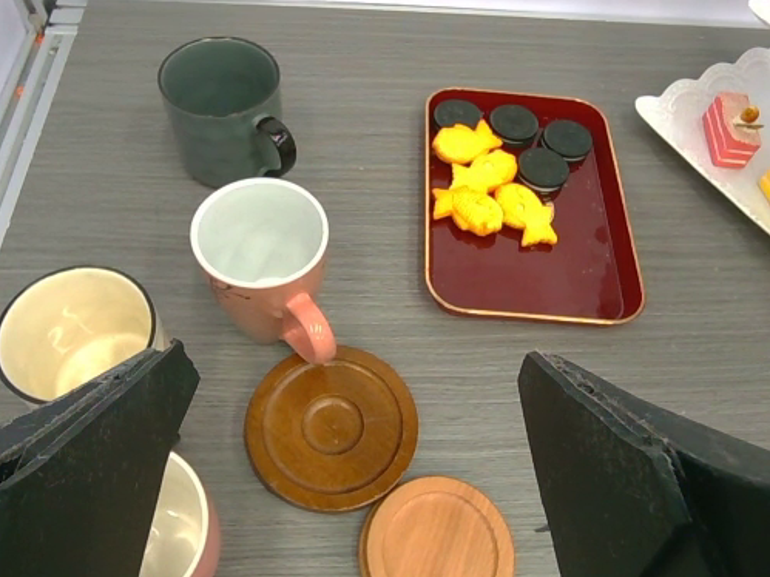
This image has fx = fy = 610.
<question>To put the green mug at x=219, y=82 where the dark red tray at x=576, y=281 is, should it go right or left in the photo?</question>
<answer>right</answer>
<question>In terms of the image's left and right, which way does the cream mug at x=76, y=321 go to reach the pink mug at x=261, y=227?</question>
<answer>right</answer>
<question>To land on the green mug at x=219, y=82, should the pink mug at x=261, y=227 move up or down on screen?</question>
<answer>up</answer>
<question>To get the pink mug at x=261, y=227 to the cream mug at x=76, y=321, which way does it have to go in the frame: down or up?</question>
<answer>down</answer>
